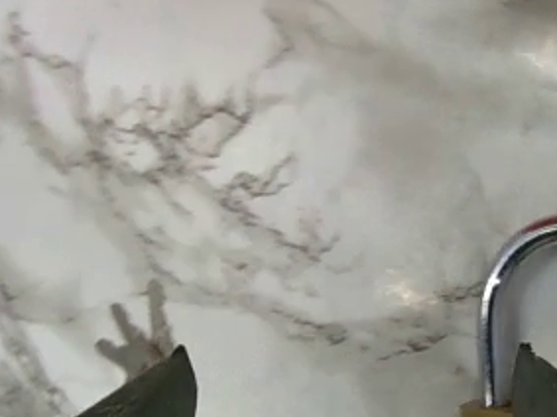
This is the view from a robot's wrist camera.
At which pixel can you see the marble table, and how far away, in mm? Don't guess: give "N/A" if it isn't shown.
42,97, 348 mm
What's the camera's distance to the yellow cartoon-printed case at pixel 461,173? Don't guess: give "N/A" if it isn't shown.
N/A
